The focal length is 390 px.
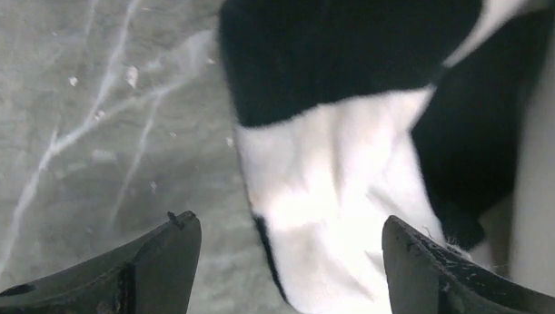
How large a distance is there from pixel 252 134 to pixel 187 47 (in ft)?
0.15

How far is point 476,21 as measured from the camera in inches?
7.19

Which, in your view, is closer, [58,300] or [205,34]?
[58,300]

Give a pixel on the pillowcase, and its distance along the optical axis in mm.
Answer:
[350,37], 181 mm

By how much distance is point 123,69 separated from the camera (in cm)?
15.3

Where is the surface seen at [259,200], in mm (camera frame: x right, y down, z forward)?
(-9, 22, 195)

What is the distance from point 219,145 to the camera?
17.9 centimetres

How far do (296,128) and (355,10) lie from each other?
0.06 meters

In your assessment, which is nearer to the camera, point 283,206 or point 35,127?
point 35,127

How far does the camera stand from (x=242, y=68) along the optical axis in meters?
0.18

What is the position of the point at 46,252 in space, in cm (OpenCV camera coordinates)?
(-8.7, 3.7, 15.3)

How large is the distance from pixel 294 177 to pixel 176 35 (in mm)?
83

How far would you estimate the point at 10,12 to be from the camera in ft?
0.43

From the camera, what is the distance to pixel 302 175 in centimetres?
19.6

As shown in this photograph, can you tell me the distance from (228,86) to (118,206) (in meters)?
0.07

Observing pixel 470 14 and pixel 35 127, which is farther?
pixel 470 14

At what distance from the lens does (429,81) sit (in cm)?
19.1

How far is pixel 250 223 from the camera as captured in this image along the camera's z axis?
0.646ft
